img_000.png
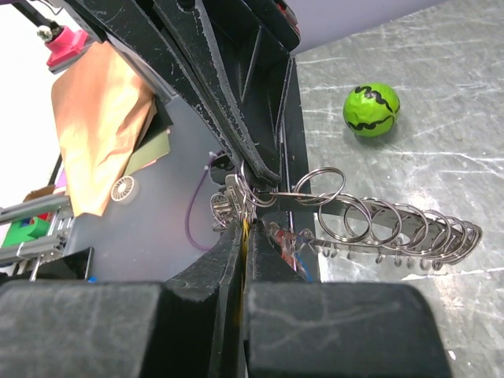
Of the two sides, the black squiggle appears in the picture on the right.
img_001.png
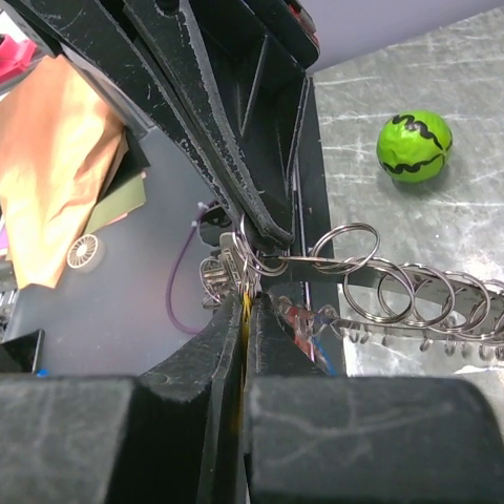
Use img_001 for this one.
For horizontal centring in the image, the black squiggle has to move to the left.
